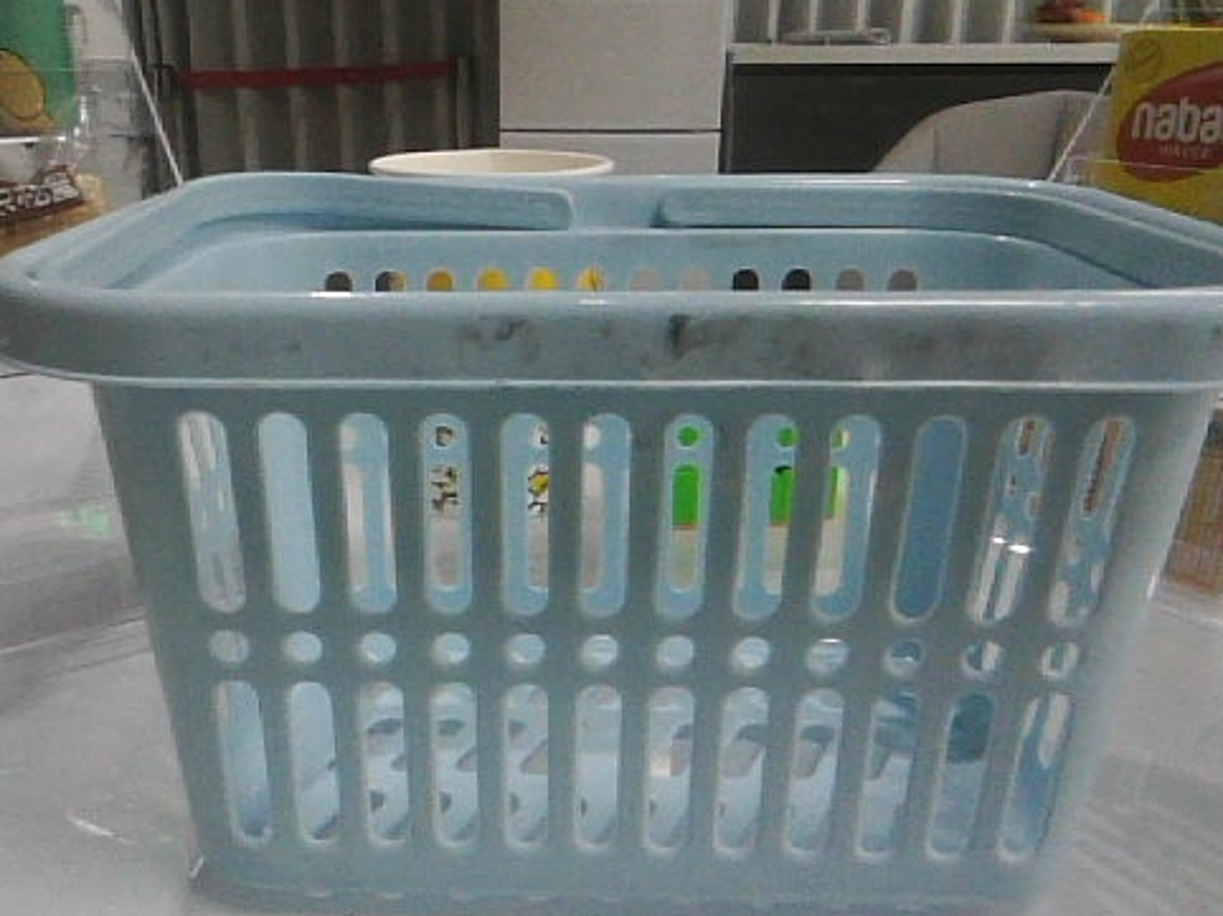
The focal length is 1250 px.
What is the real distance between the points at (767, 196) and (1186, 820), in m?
0.26
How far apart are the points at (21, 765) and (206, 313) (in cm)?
24.0
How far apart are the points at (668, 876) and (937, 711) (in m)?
0.09
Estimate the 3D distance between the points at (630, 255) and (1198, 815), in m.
0.27
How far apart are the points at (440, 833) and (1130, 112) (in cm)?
53.1
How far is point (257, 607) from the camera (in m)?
0.31
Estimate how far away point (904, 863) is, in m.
0.34
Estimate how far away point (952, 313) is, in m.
0.26
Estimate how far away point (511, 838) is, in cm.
34.7
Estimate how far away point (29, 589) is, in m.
0.57
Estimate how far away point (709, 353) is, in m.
0.26
